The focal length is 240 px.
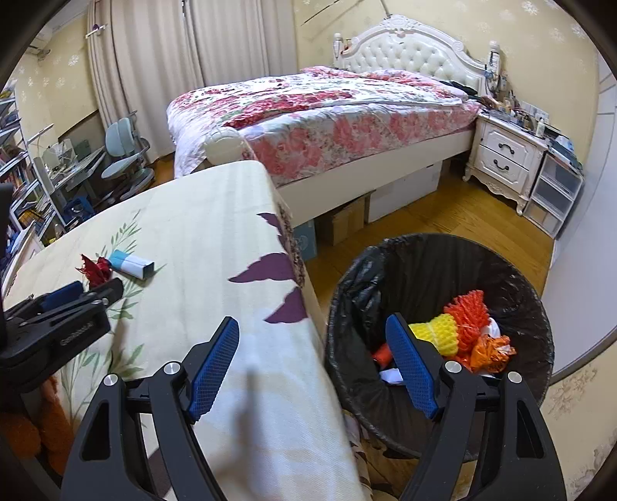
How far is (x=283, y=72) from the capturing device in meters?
2.34

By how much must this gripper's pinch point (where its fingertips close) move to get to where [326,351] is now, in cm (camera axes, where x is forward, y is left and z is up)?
(6.1, -1.1, -4.1)

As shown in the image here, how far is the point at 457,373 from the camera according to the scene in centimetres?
6.6

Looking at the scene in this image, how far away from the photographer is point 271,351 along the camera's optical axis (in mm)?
132

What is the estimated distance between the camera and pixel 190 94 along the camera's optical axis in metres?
1.35

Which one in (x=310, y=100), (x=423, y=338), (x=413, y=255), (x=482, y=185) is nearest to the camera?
(x=423, y=338)

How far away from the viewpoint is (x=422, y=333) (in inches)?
9.35

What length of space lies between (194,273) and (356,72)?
9.141 feet

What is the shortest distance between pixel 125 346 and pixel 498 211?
5.861 feet

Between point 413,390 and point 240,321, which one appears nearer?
point 413,390

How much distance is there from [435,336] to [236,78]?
10.055ft

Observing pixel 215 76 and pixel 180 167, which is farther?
pixel 215 76

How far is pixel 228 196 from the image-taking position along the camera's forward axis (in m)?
0.25

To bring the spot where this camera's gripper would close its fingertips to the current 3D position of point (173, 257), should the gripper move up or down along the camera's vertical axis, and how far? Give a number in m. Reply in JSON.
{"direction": "up", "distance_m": 0.039}

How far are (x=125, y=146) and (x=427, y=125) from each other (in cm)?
251.7

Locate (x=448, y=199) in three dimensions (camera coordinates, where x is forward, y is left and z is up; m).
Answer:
(1.276, -0.859, 0.374)

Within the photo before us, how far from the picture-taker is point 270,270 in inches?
6.83

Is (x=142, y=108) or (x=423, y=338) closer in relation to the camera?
(x=423, y=338)

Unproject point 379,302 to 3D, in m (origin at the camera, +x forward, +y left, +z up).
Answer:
(0.241, -0.072, -0.045)

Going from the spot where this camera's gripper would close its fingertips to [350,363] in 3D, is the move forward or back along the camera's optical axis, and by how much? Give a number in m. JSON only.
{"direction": "forward", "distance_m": 0.063}

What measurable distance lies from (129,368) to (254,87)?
1.83m

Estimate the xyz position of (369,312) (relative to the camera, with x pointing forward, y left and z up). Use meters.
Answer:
(0.237, -0.060, -0.055)

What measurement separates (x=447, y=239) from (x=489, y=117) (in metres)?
1.49

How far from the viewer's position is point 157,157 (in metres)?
2.17

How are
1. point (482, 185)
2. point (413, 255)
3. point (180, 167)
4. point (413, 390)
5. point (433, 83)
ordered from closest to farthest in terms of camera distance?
point (413, 390), point (413, 255), point (180, 167), point (433, 83), point (482, 185)

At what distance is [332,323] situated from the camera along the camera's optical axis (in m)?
0.21

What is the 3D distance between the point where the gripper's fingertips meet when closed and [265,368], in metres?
0.04
